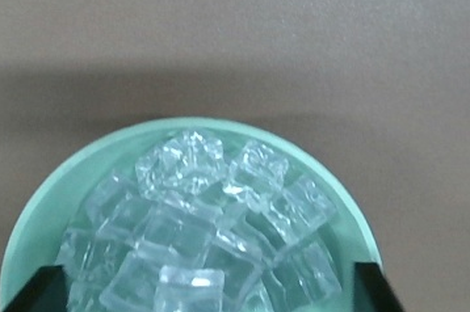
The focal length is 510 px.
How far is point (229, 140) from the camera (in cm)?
17.7
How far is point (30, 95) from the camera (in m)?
0.220
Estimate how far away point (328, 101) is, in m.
0.220
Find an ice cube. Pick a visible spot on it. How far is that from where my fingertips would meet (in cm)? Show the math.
Where the fingertips would meet: at (209, 275), depth ≈ 16.4 cm
Ice cube: at (128, 298), depth ≈ 20.1 cm
Ahead = object depth - fingertip depth = 20.1 - 16.4 = 3.7 cm
Right of the fingertips ≈ -3.5 cm
Down from the fingertips ≈ 2.3 cm
Distance = √(ahead² + right² + down²) = √(3.7² + (-3.5)² + 2.3²) = 5.6 cm
